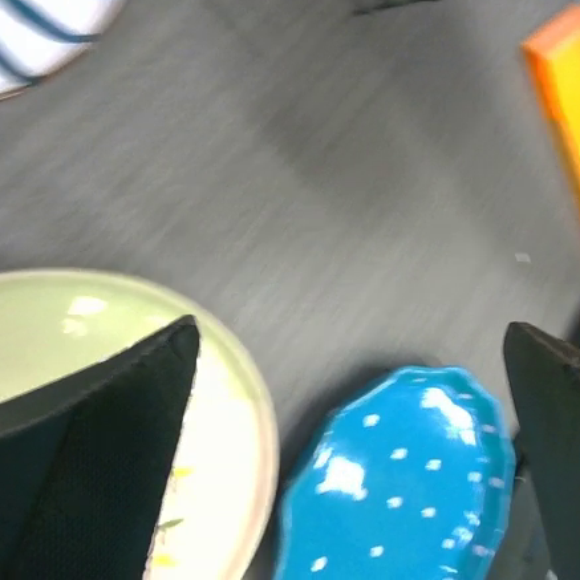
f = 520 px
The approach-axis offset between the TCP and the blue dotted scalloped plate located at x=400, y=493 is 2.2 cm.
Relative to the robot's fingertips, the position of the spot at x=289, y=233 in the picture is higher.
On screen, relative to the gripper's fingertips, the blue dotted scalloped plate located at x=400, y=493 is lower.
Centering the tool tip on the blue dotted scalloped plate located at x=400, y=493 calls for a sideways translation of 2.5 cm to the right.
